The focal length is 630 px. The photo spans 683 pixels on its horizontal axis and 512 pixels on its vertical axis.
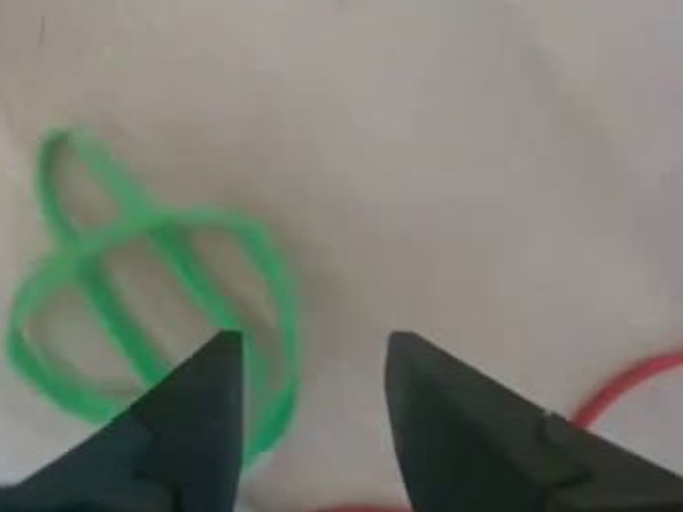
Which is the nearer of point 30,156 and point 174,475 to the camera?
point 174,475

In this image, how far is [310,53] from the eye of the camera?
0.414 feet

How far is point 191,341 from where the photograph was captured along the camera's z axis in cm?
13.0

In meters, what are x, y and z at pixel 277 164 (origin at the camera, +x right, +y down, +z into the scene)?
(-0.013, -0.019, 0.128)

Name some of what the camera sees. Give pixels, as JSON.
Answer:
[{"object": "twisted green band", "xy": [143, 292]}]

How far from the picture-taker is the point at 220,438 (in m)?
0.087

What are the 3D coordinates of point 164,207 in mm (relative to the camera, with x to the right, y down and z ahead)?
(-36, -10, 125)

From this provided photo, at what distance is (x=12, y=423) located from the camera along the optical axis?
4.95 inches

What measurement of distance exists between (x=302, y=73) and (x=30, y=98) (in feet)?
0.178

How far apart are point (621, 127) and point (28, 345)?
0.131 m

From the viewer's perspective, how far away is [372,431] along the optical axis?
0.140 metres

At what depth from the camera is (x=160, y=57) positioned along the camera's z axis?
0.397 ft

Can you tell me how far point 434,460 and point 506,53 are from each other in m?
0.084

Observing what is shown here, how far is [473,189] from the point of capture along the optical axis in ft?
0.446

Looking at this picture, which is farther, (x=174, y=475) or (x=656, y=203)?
(x=656, y=203)

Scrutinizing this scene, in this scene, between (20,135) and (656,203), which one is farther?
(656,203)

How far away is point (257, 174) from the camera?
12.8cm

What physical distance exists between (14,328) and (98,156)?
0.040m
